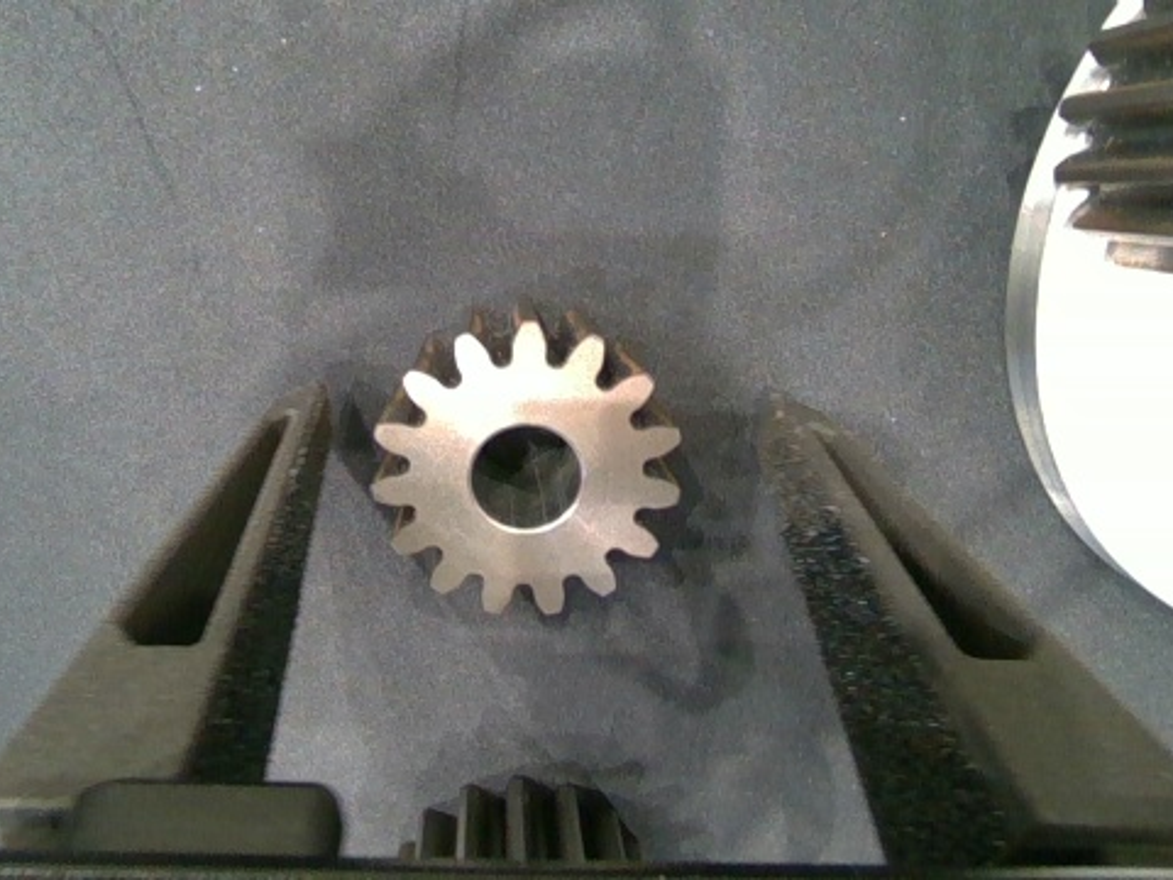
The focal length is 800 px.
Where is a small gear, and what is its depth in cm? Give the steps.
Pixel: (487, 504)
Endpoints: (431, 549), (632, 360)
Span in the image = √((632 - 431)² + (549 - 360)²) = 276 px
True span ≈ 3.9 cm
Distance from the camera = focal length · true span / span in the image = 800 · 3.9 / 276 = 11.3 cm
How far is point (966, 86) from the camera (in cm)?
11.6
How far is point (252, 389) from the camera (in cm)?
13.2
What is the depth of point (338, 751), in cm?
15.4
